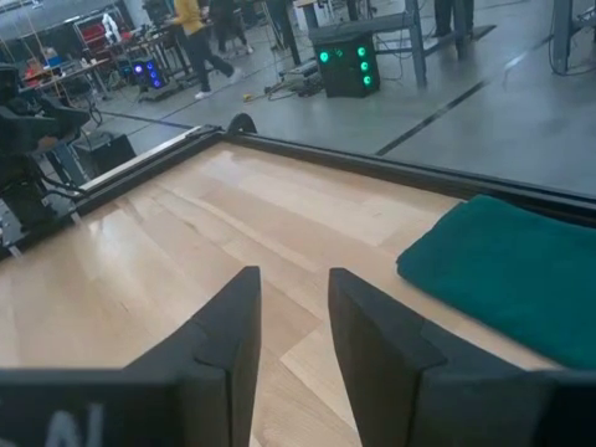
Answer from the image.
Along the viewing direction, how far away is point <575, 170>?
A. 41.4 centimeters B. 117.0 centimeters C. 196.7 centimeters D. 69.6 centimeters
C
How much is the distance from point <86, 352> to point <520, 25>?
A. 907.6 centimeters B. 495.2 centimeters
B
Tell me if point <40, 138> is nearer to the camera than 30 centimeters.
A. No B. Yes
A
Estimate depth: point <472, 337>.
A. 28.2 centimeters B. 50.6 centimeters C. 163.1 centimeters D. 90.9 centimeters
A
